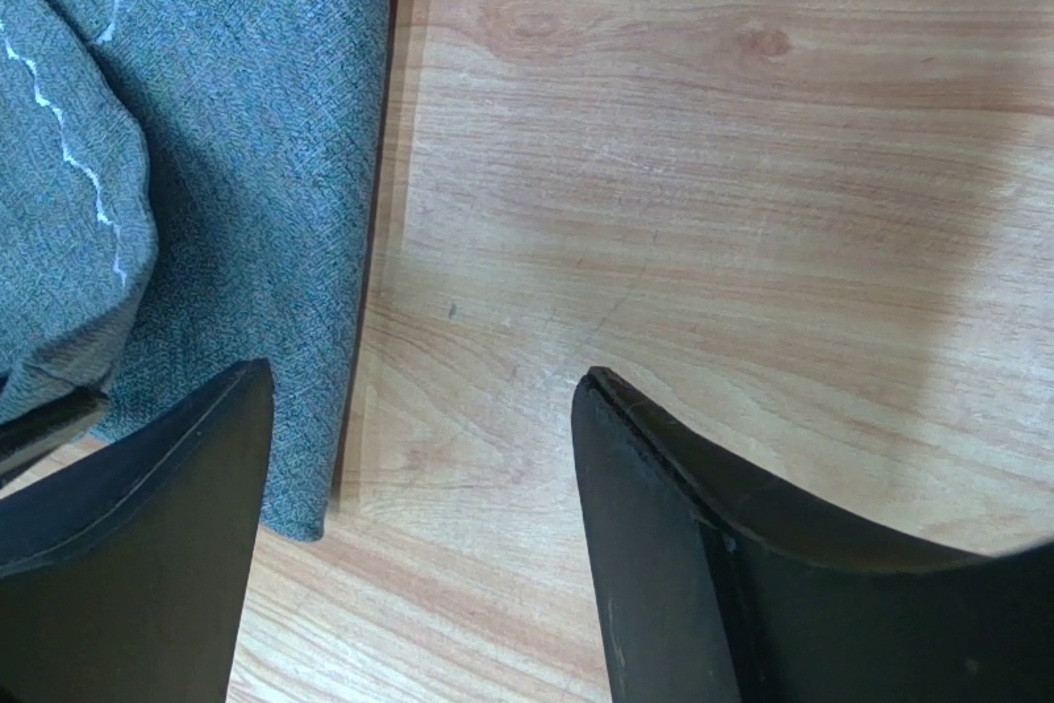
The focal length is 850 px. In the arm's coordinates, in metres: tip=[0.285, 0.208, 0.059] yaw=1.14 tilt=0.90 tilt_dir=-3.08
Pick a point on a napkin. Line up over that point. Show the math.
Napkin: at (242, 13)
Where the gripper would land: (526, 342)
Gap right in the picture ≈ -0.070 m
Gap up in the picture ≈ 0.077 m
Picture right, in the arm's axes = (cos(yaw), sin(yaw)) = (cos(1.14), sin(1.14)) = (0.418, 0.909)
Picture up, in the arm's axes = (-sin(yaw), cos(yaw)) = (-0.909, 0.418)
Move = gap right × picture right + gap up × picture up = -0.070 × (0.418, 0.909) + 0.077 × (-0.909, 0.418) = (-0.099, -0.031) m
Goal = tip + move = (0.285, 0.208) + (-0.099, -0.031) = (0.186, 0.177) m
Length of the move = √((-0.099)² + (-0.031)²) = 0.104 m
Lined up before moving (within 0.02 m)? 0.104 ≥ 0.02, so no
